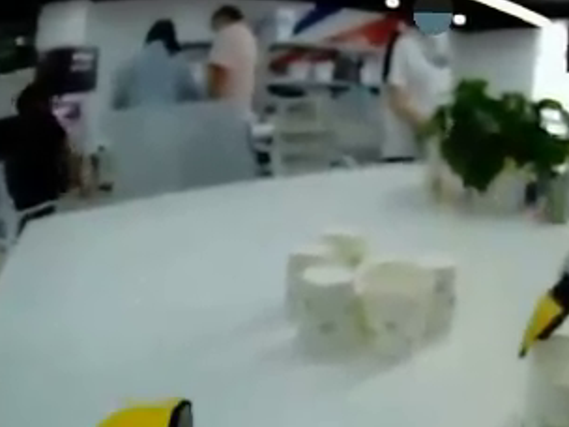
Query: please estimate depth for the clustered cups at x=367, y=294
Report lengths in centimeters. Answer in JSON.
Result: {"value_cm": 37.3}
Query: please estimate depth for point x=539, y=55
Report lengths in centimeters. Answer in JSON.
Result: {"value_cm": 428.3}
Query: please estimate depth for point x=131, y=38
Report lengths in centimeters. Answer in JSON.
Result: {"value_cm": 448.9}
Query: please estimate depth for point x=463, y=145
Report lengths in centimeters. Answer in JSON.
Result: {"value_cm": 82.1}
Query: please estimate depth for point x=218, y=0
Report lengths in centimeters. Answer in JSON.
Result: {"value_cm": 470.2}
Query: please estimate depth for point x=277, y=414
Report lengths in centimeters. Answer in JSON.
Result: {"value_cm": 32.1}
